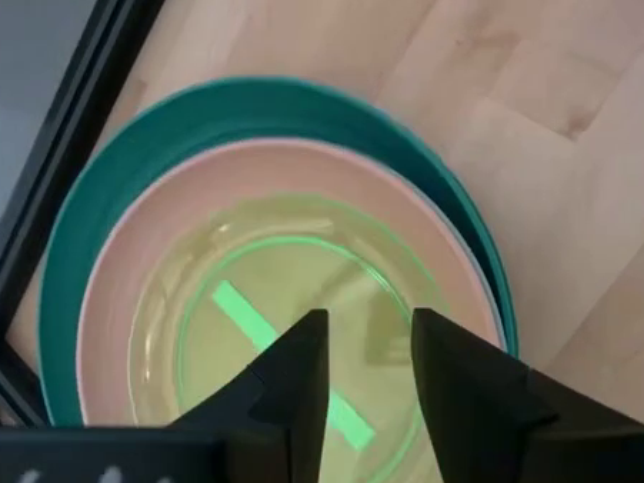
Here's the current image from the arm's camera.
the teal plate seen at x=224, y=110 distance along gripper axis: 14 centimetres.
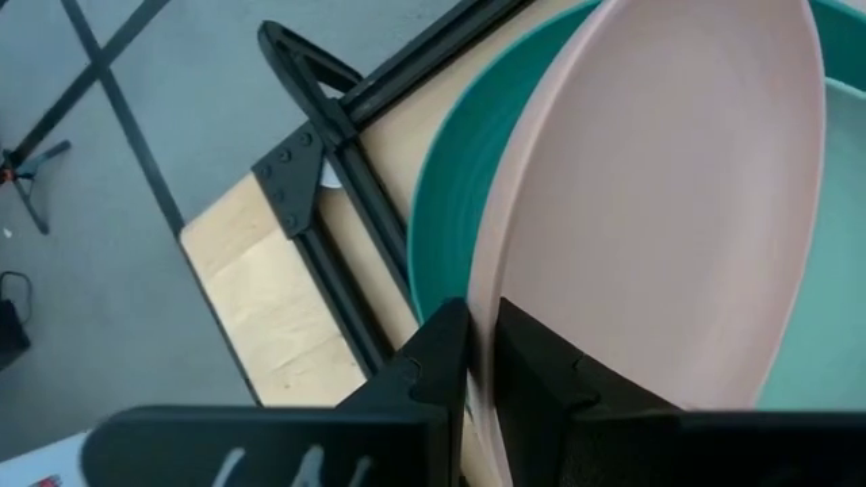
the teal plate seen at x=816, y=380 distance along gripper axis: 8 centimetres.
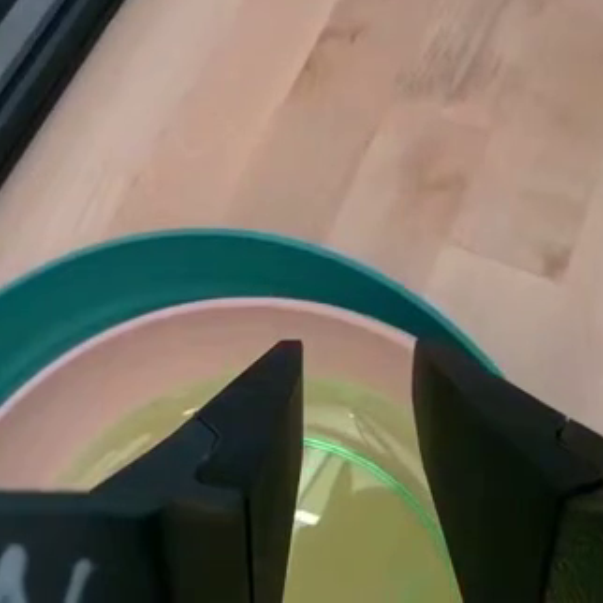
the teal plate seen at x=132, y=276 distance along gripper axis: 11 centimetres.
